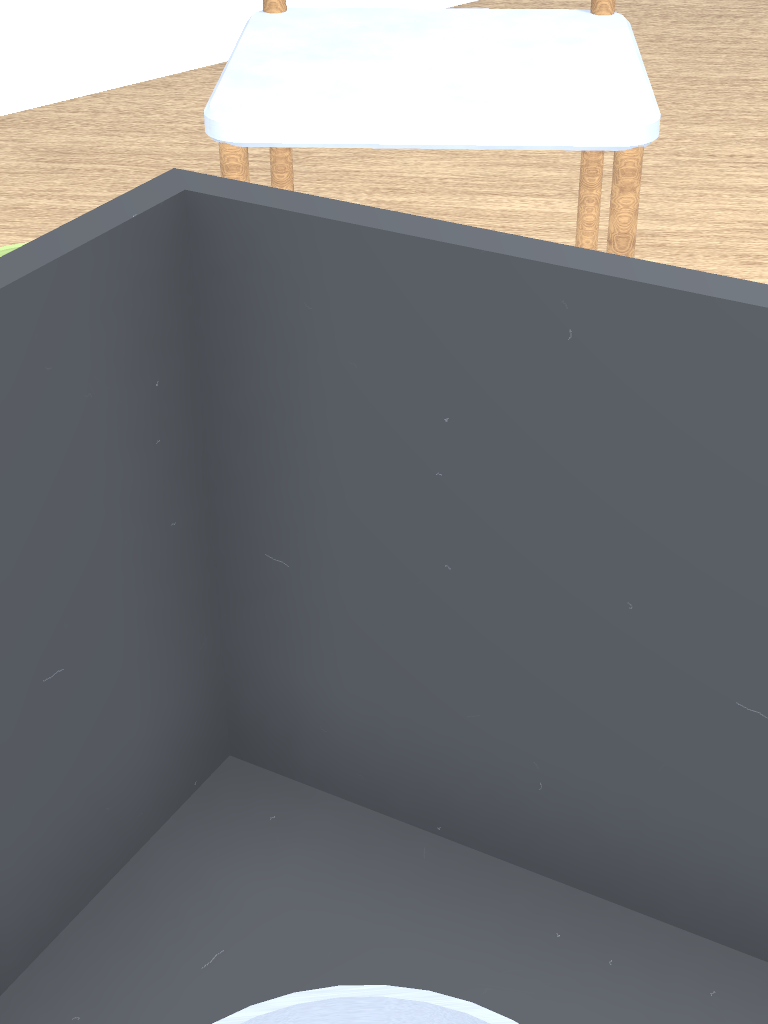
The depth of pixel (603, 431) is 32 cm.
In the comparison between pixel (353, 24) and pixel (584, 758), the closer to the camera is pixel (584, 758).
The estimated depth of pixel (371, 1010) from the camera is 31 cm.
